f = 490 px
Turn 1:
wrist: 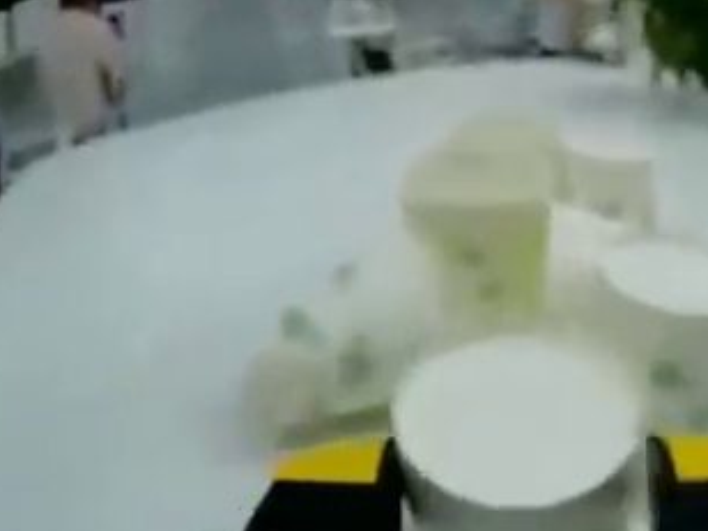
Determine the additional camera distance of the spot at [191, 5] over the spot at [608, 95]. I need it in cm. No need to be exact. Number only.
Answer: 15
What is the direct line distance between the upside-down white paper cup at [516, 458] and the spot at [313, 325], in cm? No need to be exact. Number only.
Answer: 11
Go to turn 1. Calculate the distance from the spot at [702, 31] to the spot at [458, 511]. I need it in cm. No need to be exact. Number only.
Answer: 68
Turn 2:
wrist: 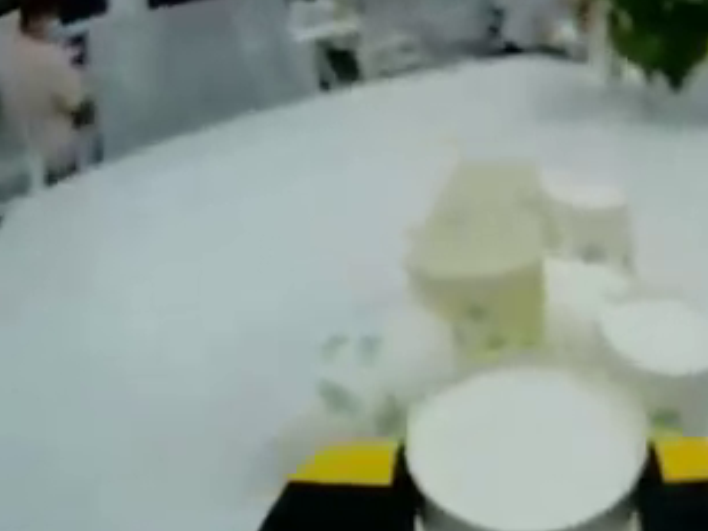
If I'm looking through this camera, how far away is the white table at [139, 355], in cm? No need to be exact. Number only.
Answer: 35
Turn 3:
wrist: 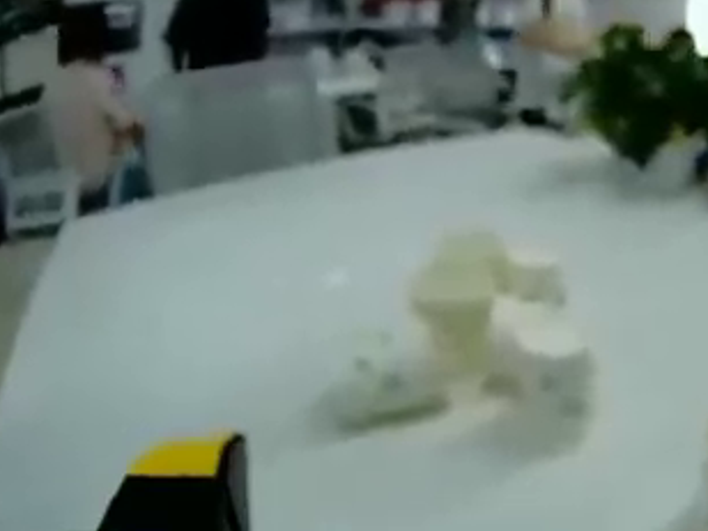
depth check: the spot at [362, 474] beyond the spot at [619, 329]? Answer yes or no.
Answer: no
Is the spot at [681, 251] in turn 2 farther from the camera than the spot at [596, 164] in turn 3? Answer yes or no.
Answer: no
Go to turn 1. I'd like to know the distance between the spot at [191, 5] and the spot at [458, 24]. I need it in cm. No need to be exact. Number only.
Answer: 192
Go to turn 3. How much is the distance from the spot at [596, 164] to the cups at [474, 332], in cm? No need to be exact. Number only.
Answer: 79
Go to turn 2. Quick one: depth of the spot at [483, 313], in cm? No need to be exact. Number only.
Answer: 21
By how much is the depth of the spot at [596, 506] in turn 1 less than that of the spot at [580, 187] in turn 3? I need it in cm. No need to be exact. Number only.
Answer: 74
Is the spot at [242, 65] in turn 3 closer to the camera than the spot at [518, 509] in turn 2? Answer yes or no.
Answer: no
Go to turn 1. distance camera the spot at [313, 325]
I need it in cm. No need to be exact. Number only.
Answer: 18
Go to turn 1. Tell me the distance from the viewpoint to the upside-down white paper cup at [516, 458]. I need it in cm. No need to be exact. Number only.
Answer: 8
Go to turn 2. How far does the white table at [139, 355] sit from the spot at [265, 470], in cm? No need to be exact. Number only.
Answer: 16
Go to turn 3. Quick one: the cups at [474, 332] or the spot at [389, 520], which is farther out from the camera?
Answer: cups at [474, 332]
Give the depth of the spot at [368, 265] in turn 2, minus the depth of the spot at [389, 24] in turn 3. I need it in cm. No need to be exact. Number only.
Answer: -464
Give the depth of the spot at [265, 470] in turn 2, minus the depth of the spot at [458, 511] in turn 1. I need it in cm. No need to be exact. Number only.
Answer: 16
